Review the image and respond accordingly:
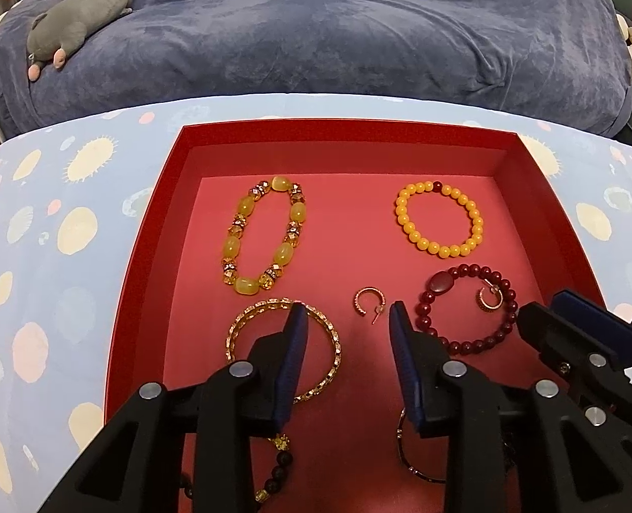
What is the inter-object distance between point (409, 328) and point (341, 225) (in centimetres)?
10.9

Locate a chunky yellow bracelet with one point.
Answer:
(266,239)

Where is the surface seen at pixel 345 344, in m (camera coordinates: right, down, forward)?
(0.015, 0.047, 0.161)

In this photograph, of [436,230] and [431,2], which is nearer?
[436,230]

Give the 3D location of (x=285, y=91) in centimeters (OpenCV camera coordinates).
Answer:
(-7.7, -37.5, 64.2)

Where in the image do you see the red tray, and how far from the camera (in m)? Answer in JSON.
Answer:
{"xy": [144, 254], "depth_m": 0.143}

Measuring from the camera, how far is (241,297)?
17.4 cm

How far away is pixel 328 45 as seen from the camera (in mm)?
564

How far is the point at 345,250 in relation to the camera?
0.190m

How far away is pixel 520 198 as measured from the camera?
188 mm

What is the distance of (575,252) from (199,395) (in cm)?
19.5

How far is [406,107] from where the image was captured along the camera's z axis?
27.4 centimetres

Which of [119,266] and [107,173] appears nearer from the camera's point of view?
[119,266]

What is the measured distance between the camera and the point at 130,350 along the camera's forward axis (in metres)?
0.123

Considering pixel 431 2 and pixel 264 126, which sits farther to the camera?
pixel 431 2

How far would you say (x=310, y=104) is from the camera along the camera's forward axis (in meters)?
0.275

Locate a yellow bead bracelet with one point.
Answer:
(441, 219)

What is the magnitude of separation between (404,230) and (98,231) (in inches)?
8.95

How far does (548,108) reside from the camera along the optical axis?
2.025ft

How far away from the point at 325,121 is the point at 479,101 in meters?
0.687

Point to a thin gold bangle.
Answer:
(246, 330)
